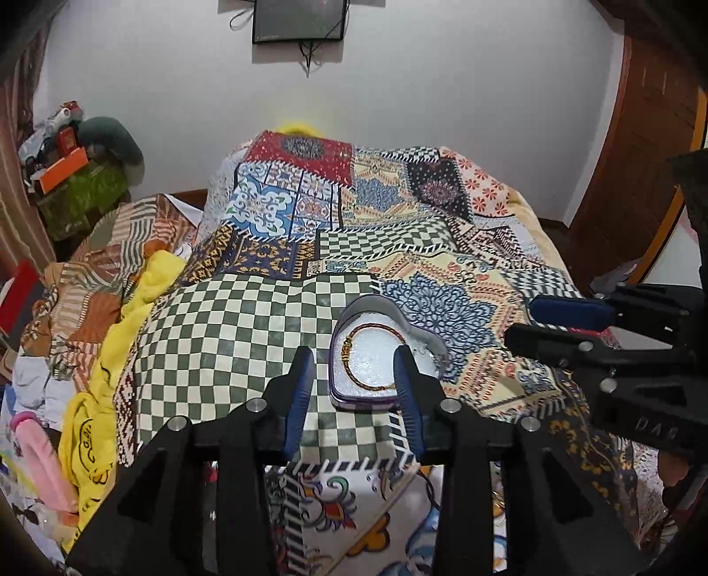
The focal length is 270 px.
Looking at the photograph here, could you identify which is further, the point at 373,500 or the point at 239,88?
the point at 239,88

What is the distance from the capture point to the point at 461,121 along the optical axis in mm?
1195

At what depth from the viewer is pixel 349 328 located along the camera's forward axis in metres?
0.232

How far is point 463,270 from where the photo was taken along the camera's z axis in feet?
1.071

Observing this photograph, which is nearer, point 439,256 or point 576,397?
point 576,397

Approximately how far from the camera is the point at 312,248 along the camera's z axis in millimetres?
381

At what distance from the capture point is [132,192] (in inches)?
45.50

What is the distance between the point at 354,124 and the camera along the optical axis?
118.0cm

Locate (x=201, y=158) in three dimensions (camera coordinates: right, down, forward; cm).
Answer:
(-80.5, -66.6, 115.0)

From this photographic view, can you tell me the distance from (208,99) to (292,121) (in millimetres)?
452

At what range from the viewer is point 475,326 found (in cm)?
25.8

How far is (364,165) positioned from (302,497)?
25.54 inches

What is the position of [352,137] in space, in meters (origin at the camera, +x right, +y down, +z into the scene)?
(-0.009, -0.745, 1.231)

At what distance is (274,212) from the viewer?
435 mm

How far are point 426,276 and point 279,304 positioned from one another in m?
0.172

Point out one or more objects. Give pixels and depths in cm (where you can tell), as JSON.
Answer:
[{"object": "wooden door", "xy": [640, 168]}, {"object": "heart-shaped purple box", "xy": [349, 391], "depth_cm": 19.3}, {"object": "patchwork bedspread", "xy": [248, 327], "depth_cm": 23.2}]

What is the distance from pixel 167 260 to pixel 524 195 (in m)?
2.015

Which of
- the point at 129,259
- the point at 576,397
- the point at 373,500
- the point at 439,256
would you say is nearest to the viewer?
the point at 373,500
